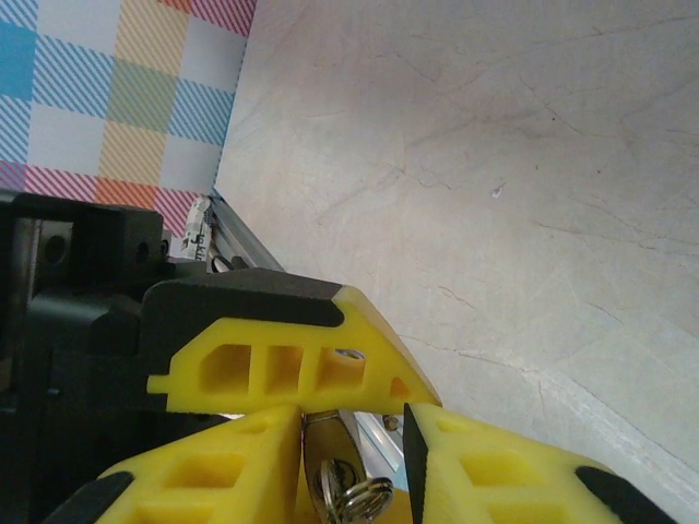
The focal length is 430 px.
- greater camera distance (the key at <326, 439>, the spot at <360, 189>): the spot at <360, 189>
- Euclidean the key at <326, 439>–the spot at <48, 432>: 56 millimeters
- depth at the spot at <390, 95>: 347 millimeters
- greater camera distance (the spot at <508, 411>, the spot at <86, 38>): the spot at <86, 38>
- more distant: the spot at <204, 214> or the spot at <48, 432>: the spot at <204, 214>
- depth to the spot at <62, 56>: 564 millimeters
